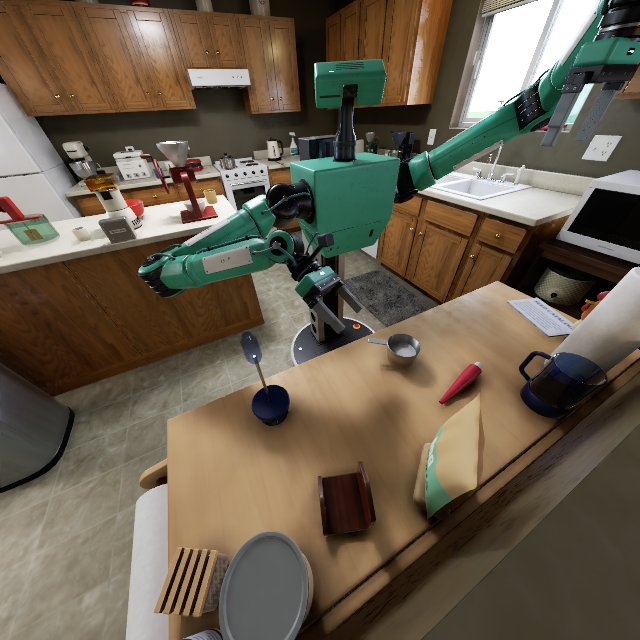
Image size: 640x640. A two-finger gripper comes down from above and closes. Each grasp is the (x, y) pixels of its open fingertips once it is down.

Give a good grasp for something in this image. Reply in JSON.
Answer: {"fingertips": [[451, 377], [469, 391]]}

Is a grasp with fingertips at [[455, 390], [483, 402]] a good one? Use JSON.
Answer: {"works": false, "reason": "off_balance"}

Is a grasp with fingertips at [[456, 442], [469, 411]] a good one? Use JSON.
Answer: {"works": false, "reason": "too_narrow"}

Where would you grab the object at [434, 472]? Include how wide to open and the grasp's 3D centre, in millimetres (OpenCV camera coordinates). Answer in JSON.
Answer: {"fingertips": [[441, 418], [486, 434]], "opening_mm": 56, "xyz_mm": [203, 150, 331]}

